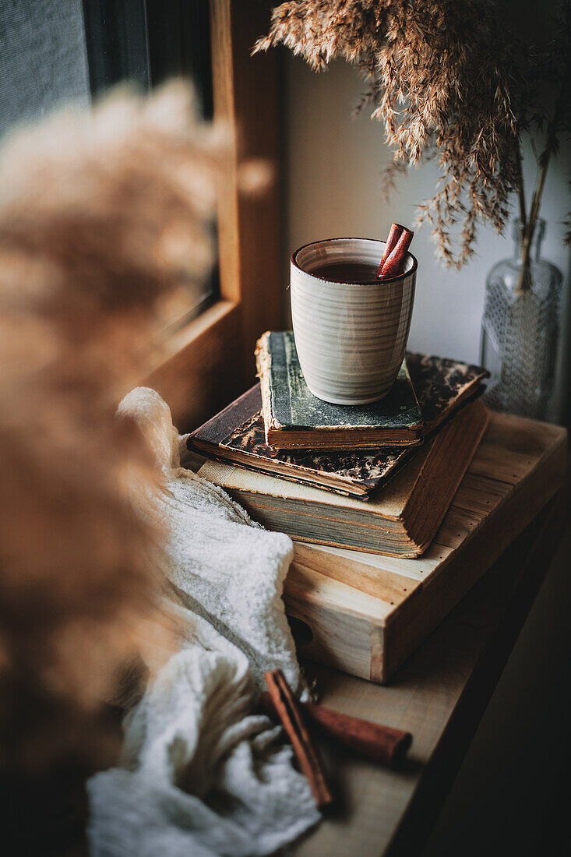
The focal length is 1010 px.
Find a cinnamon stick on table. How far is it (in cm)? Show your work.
Pixel: (354, 733)
Edges: (262, 696), (406, 752)
Span in the image = sqrt((406 - 262)**2 + (752 - 696)**2) = 155 px
Physical span ~ 8.0 cm
Depth = focal length * physical span / span in the image = 1010 * 8.0 / 155 = 52.1 cm
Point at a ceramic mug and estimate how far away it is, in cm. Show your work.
Pixel: (349, 322)
Edges: (342, 238), (356, 403)
Span in the image = sqrt((356 - 342)**2 + (403 - 238)**2) = 166 px
Physical span ~ 9.9 cm
Depth = focal length * physical span / span in the image = 1010 * 9.9 / 166 = 60.2 cm
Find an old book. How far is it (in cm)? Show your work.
Pixel: (335, 465)
Edges: (188, 447), (479, 388)
Span in the image = sqrt((479 - 188)**2 + (447 - 388)**2) = 297 px
Physical span ~ 18.7 cm
Depth = focal length * physical span / span in the image = 1010 * 18.7 / 297 = 63.6 cm
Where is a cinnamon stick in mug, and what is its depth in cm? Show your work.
Pixel: (395, 254)
Edges: (384, 279), (406, 227)
Span in the image = sqrt((406 - 384)**2 + (279 - 227)**2) = 56 px
Physical span ~ 3.4 cm
Depth = focal length * physical span / span in the image = 1010 * 3.4 / 56 = 61.3 cm
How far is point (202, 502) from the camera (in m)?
0.602
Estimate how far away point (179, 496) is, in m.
0.600
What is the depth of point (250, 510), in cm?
62.7
